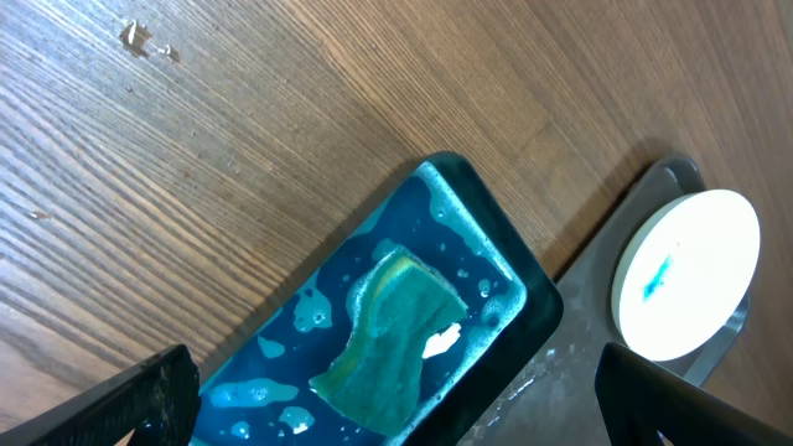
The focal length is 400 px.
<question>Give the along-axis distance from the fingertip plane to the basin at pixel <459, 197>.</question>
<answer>20.6cm</answer>
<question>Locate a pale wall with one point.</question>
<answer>This photo doesn't show any pale wall.</answer>
